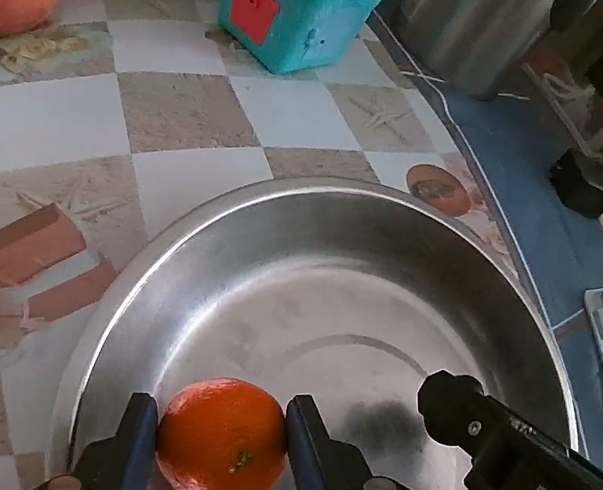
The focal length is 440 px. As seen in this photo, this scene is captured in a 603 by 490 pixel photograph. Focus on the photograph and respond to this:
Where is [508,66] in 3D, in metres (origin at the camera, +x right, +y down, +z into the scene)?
(0.197, -0.166, 0.348)

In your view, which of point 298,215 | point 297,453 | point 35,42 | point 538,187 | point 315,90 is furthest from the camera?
point 538,187

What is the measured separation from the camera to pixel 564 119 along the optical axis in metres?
0.44

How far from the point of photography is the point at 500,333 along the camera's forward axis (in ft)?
0.67

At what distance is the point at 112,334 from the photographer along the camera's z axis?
119 mm

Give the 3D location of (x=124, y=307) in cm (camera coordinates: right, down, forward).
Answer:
(-5.3, 1.9, 12.3)

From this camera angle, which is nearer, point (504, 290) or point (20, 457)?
point (20, 457)

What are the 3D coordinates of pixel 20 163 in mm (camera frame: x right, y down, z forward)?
(-121, -40, 161)

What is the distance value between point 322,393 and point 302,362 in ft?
0.05

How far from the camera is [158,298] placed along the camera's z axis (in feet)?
0.45

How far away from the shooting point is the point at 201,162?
19.8 centimetres

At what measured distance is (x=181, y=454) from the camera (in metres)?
0.10

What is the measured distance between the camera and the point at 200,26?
0.845ft

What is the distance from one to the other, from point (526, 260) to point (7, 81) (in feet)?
1.09

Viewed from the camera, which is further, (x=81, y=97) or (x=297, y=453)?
(x=81, y=97)

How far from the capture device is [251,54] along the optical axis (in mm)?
258

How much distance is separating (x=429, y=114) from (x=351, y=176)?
11.2 centimetres

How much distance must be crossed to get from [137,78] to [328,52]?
123 millimetres

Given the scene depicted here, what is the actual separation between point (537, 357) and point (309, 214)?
0.14 meters

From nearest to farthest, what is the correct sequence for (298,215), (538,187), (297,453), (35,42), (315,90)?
(297,453) → (298,215) → (35,42) → (315,90) → (538,187)

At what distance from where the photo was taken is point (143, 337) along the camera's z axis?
0.441ft

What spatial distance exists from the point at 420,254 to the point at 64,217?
16.0 centimetres

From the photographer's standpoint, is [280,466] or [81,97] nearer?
[280,466]
